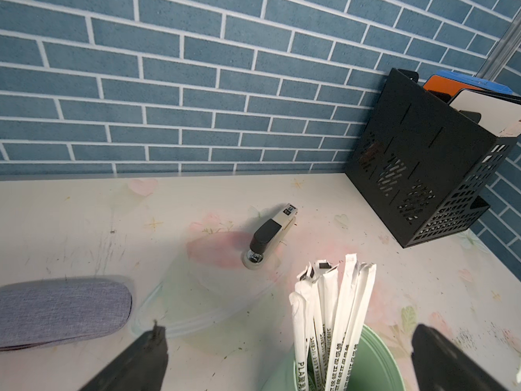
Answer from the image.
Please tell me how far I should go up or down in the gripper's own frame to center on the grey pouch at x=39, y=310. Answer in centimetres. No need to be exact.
The up/down move of the end effector in its own frame that lines it up with the grey pouch at x=39, y=310 is 17 cm down.
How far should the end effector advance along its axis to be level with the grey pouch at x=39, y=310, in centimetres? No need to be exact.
Looks like 15 cm.
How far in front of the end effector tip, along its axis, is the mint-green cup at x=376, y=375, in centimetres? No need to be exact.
It's 8 cm.
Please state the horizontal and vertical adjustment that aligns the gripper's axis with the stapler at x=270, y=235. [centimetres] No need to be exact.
To center the stapler at x=270, y=235 on the tool axis, the gripper moves 3 cm to the left and 18 cm down.
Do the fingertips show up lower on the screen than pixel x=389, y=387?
No.
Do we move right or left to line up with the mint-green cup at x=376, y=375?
Hmm, right.
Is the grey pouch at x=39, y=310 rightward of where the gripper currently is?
no
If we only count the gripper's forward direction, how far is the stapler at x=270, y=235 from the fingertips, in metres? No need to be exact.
0.28 m ahead.
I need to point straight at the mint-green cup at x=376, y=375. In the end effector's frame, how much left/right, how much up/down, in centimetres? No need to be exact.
You'd move 8 cm to the right and 17 cm down.
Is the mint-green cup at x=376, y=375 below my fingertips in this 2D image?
Yes.
